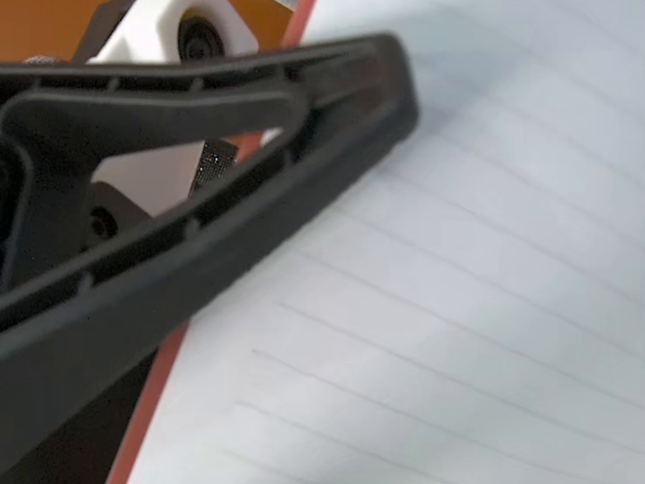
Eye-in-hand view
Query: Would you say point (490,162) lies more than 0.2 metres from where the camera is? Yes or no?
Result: no
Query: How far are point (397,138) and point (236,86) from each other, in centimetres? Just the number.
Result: 2.6
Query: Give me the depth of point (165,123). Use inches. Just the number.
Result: 3.8
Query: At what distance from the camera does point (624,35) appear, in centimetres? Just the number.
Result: 10.3
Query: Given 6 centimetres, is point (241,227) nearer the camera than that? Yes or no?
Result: no
